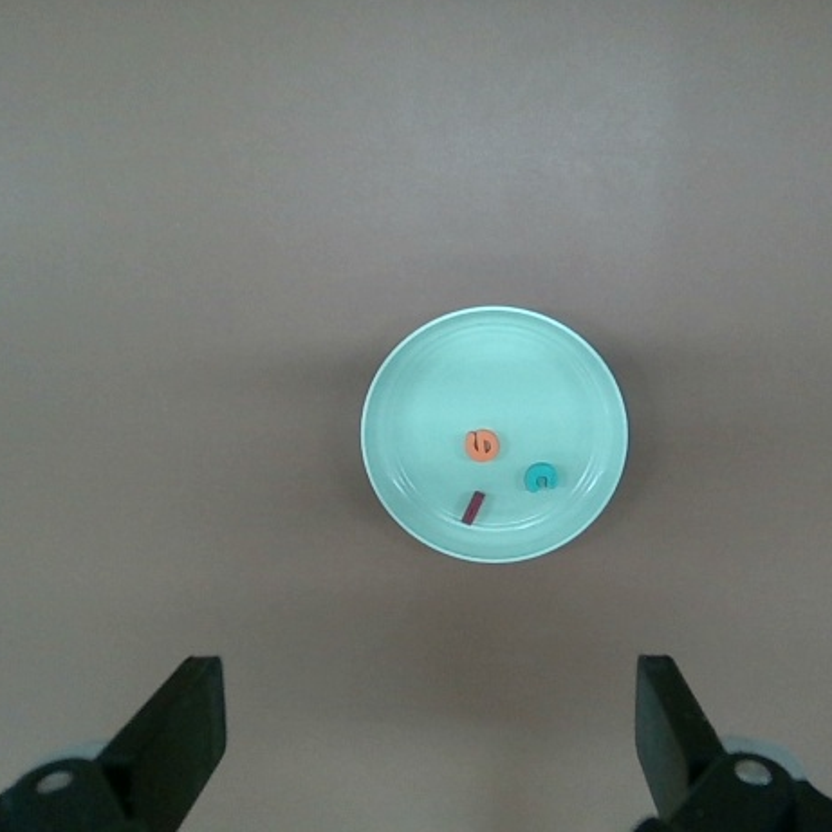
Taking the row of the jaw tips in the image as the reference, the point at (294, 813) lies below it.
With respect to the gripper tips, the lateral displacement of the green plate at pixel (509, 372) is 3.5 centimeters to the right.
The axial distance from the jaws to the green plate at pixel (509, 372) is 36.9 centimeters.
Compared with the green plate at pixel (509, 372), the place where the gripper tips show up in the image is lower.
